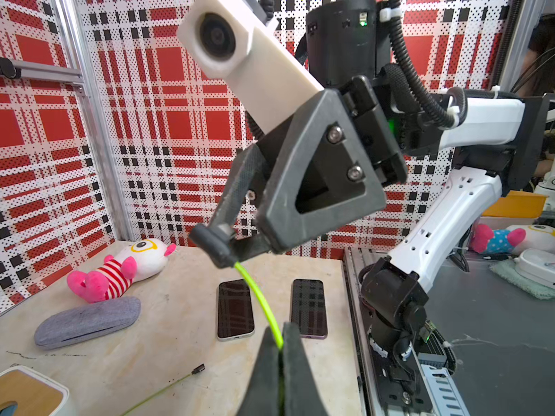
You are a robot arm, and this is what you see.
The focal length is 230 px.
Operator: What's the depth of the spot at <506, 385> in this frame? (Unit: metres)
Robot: 0.355
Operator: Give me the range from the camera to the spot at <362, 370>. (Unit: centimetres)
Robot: 38.4
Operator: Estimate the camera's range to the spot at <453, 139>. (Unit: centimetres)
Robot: 25.6
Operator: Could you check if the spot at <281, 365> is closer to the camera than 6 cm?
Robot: Nope.
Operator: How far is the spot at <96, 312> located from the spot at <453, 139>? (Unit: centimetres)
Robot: 61.8
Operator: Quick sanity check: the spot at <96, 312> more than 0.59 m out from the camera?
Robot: Nope.
